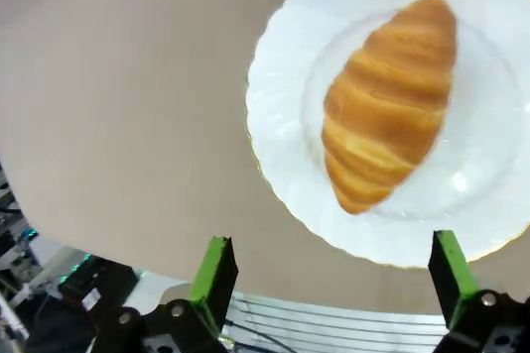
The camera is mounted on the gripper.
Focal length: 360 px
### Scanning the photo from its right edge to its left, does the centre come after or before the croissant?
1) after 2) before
1)

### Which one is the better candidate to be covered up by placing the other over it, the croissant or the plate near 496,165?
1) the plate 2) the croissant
2)

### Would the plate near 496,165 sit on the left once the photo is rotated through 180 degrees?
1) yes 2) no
1)

